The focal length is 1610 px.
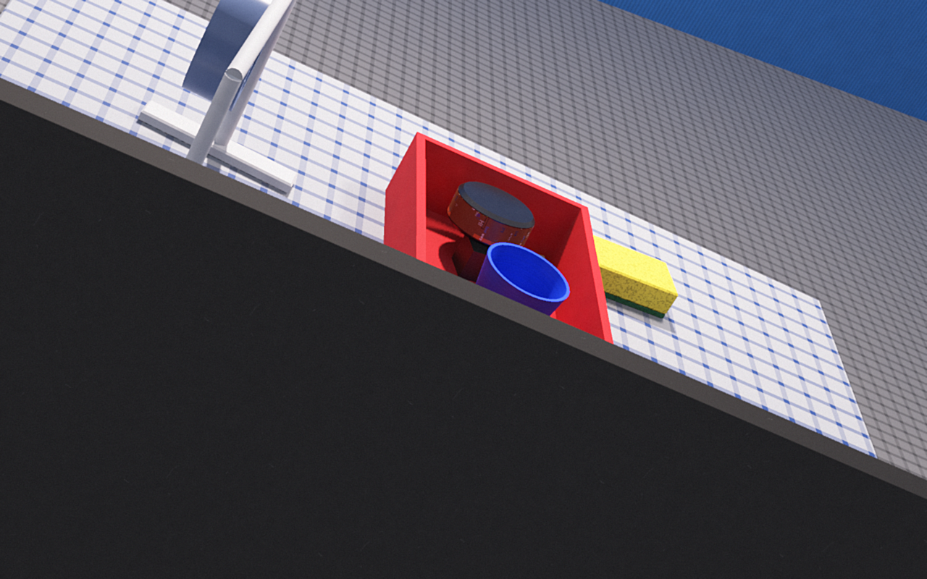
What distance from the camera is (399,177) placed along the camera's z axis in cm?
163.1

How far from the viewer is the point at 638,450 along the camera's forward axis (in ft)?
2.74

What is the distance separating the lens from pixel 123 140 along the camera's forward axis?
2.484 ft

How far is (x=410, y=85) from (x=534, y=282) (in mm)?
2619

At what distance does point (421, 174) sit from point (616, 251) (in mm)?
278

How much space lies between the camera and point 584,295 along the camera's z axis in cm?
156.3

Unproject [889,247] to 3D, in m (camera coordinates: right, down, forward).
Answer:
(1.277, -0.125, 4.822)

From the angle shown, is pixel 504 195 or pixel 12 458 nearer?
pixel 12 458

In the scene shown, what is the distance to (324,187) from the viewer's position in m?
1.61

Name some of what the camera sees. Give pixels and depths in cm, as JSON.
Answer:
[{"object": "can", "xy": [489, 215], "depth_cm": 157.3}]

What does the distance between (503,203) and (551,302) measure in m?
0.18

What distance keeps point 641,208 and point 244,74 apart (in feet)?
9.85

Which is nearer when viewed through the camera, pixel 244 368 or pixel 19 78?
pixel 244 368

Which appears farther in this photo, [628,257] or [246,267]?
[628,257]

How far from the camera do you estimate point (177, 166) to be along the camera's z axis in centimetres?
76.2

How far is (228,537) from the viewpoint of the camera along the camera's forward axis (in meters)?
0.87

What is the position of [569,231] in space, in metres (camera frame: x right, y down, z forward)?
(0.111, -0.060, 1.686)

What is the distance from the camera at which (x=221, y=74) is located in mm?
1389
